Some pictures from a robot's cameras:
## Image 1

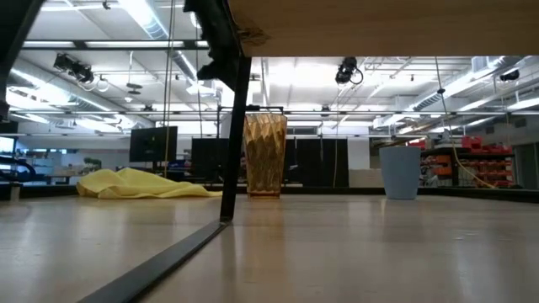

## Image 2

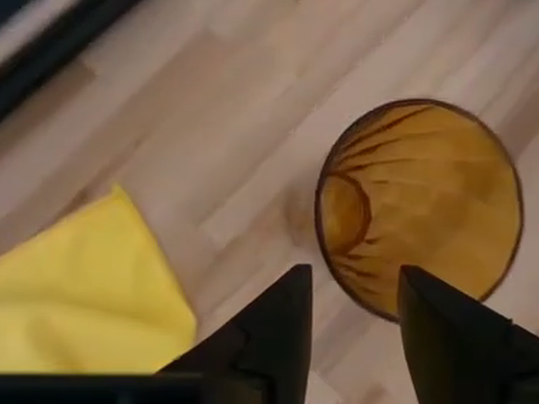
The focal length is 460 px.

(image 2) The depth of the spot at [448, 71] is 35 centimetres.
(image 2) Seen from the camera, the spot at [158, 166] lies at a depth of 32 centimetres.
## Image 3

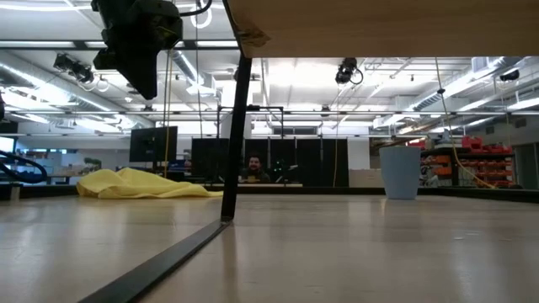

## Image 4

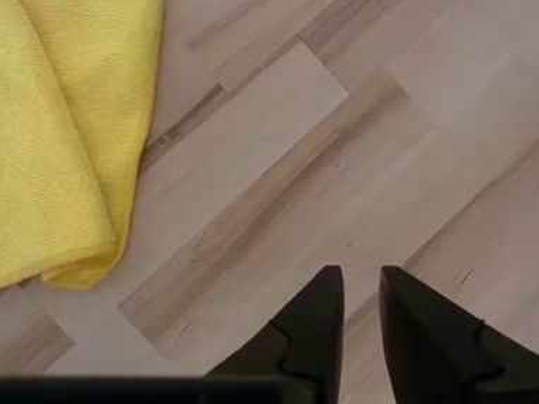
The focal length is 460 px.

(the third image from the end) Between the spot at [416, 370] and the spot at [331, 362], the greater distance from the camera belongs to the spot at [331, 362].
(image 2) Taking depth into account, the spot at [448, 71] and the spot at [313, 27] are 11 centimetres apart.
